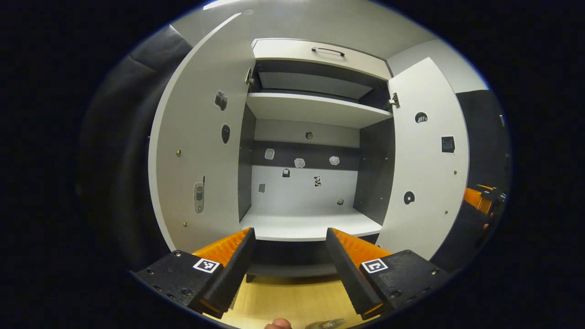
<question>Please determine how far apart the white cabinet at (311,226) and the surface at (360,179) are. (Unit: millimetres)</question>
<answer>Roughly 328 millimetres.</answer>
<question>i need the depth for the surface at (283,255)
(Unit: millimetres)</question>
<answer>Roughly 474 millimetres.</answer>
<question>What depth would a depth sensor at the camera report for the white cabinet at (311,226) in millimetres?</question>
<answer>Roughly 450 millimetres.</answer>
